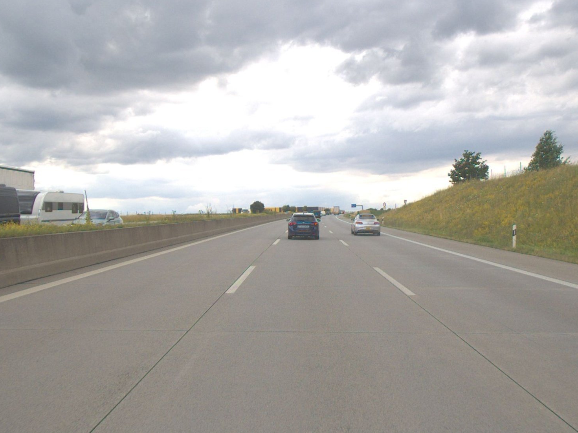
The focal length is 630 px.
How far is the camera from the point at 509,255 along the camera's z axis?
23.3m

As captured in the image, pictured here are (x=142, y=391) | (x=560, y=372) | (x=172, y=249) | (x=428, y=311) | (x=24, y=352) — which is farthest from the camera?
(x=172, y=249)

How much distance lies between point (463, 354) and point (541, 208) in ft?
116

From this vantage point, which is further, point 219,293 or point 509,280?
point 509,280

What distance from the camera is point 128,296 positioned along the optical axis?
11.4 metres

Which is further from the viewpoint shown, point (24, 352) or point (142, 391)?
point (24, 352)

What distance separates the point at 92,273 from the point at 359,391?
38.1ft

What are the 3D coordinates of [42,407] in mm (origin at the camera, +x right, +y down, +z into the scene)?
(-1908, 1413, 5038)

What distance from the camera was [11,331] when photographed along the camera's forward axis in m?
8.10

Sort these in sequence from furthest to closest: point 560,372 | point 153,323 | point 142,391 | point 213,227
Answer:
point 213,227 > point 153,323 > point 560,372 > point 142,391

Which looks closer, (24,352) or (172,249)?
(24,352)

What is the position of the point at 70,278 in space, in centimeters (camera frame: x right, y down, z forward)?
(-485, 133, 1438)

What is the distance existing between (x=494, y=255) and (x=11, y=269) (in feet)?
55.2

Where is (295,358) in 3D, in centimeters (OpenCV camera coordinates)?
(7, 143, 669)

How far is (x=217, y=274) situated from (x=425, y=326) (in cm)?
779

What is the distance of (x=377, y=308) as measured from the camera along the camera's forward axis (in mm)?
10207

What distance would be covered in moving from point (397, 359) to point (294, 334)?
1.73 meters

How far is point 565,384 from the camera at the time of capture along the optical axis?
18.7 ft

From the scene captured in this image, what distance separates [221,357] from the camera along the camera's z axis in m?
6.72

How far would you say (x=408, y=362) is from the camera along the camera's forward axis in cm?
643

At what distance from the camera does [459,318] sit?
9.27 m

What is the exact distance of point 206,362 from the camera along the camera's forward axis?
6575 mm

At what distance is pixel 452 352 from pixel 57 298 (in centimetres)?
725
